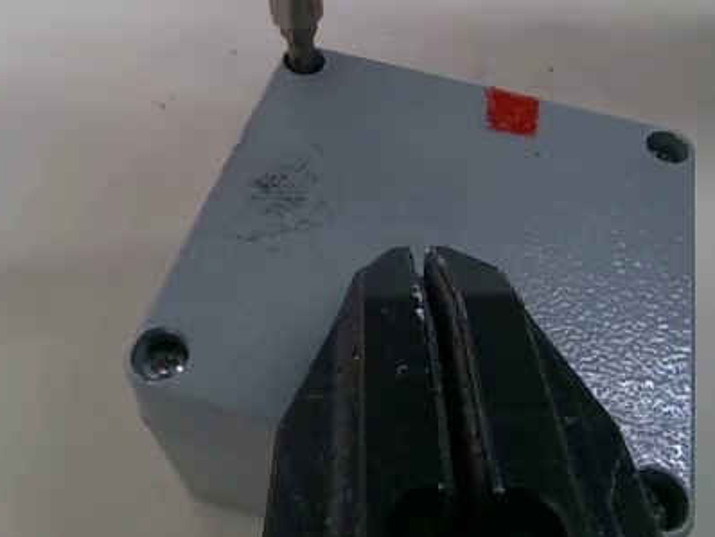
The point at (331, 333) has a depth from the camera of three inches.
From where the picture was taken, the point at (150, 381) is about four inches away.
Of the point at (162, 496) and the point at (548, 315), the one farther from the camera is the point at (162, 496).
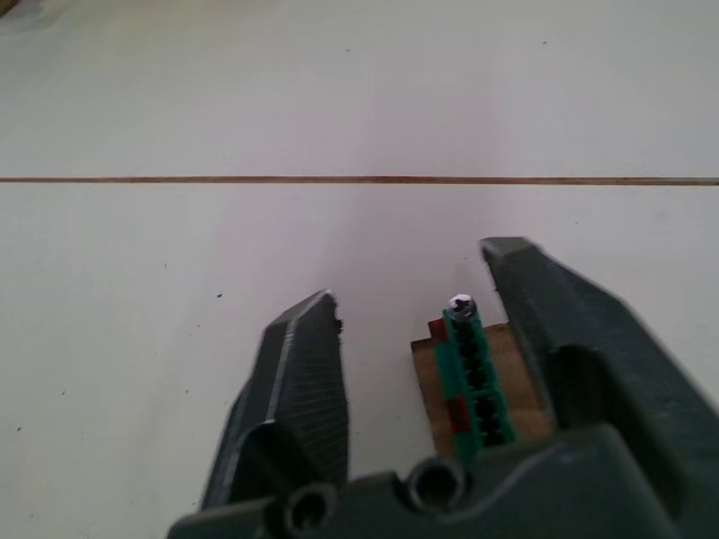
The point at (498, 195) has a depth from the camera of five inches.
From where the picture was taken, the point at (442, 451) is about four inches away.
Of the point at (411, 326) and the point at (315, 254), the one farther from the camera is the point at (315, 254).
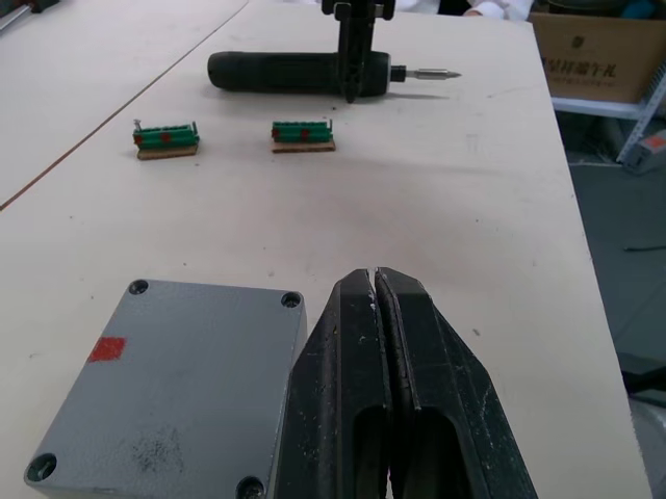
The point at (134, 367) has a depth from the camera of six inches.
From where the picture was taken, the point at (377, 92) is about fifteen inches away.
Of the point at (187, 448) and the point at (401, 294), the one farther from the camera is the point at (187, 448).
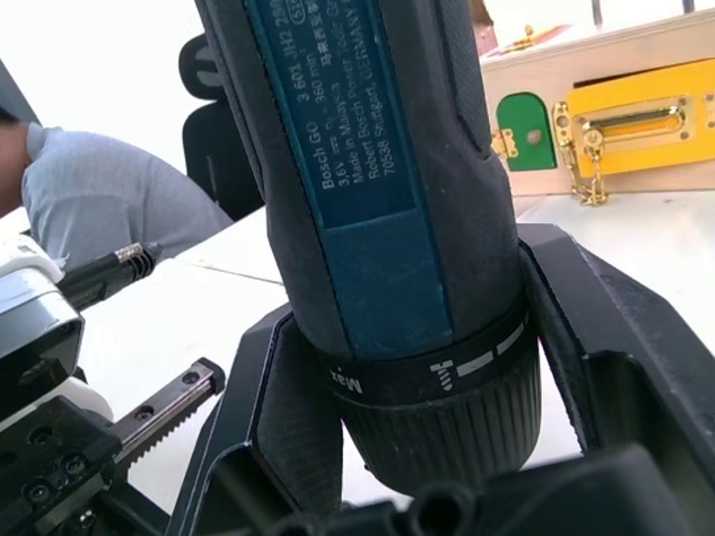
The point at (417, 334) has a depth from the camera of three inches.
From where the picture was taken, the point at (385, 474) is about three inches away.
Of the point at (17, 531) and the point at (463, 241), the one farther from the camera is the point at (17, 531).
